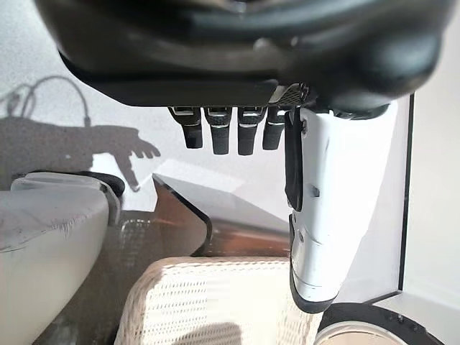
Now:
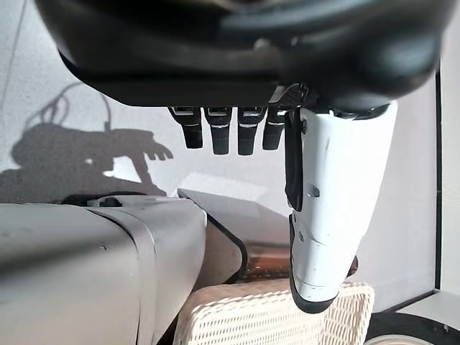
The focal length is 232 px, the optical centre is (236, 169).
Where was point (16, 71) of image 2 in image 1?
out of view
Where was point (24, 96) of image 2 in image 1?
out of view
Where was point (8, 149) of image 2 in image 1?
out of view
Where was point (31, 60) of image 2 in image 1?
out of view
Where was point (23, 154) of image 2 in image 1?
out of view
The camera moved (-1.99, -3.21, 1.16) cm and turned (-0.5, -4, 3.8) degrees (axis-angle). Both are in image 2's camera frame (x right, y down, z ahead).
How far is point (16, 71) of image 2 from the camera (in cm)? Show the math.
In image 1: out of view, so can't triangulate
Depth by eye ≈ 44.6 cm
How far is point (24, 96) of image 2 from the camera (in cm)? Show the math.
In image 1: out of view, so can't triangulate
Depth by eye ≈ 45.2 cm
